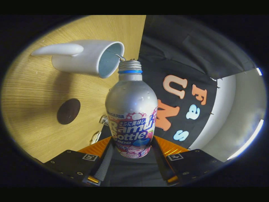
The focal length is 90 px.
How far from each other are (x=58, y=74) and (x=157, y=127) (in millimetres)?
826

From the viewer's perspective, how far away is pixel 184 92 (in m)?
0.759

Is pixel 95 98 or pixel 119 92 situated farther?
pixel 95 98

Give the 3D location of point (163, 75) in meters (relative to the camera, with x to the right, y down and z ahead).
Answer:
(0.260, -0.262, 0.768)

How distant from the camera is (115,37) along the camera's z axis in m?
0.243

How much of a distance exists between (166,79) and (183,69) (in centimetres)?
20.6

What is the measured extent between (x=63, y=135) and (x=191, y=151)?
0.994ft

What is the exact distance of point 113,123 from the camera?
9.8 centimetres

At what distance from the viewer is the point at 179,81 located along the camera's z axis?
29.90 inches

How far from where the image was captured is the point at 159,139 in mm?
117

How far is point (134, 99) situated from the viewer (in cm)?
8.4

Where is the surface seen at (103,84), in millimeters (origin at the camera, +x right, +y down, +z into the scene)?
(-128, -82, 370)

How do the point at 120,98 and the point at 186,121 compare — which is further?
the point at 186,121

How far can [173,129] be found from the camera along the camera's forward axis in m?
0.778

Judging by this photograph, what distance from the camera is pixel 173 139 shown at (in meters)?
0.779

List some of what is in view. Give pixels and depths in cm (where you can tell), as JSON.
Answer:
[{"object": "white cup", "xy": [89, 57]}, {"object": "black booth wall", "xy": [187, 56], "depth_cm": 61.0}, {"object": "wooden table", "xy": [33, 92]}, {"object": "dark round coaster", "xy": [68, 111], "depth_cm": 20.1}, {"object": "silver bottle", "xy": [131, 106], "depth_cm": 8.4}]

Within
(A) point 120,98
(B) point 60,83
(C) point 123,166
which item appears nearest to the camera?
(A) point 120,98

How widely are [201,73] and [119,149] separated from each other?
98.5cm
